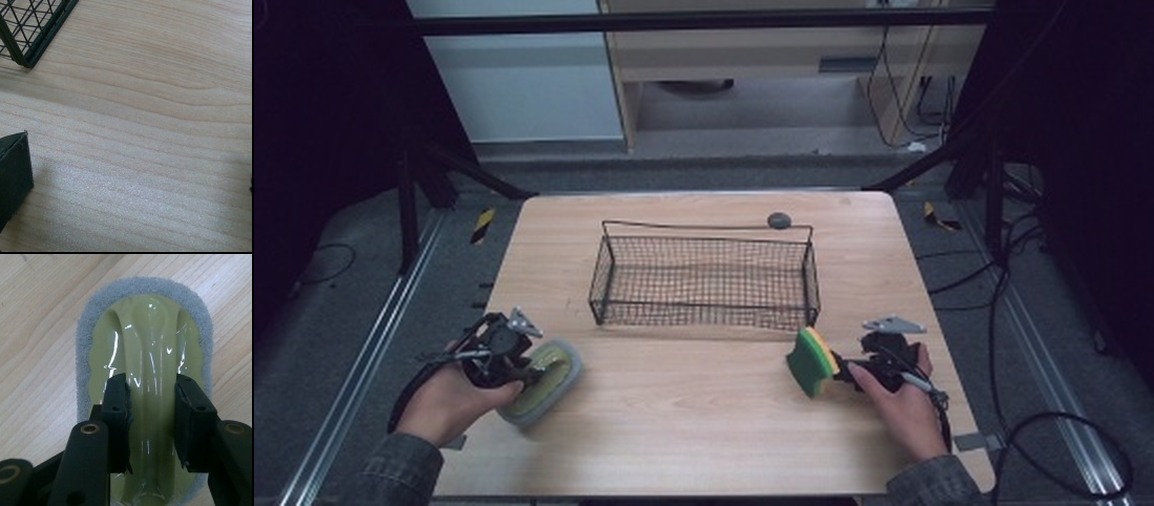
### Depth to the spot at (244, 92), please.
~11.8 centimeters

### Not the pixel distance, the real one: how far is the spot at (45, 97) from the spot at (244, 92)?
~10.1 centimeters

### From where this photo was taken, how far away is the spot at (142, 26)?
~13.9 centimeters

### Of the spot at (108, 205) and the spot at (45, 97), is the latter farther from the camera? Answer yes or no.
yes

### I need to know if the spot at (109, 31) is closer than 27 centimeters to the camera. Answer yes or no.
yes

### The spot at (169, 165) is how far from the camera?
~10.0 centimeters

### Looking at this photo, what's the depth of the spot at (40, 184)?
~9.6 centimeters

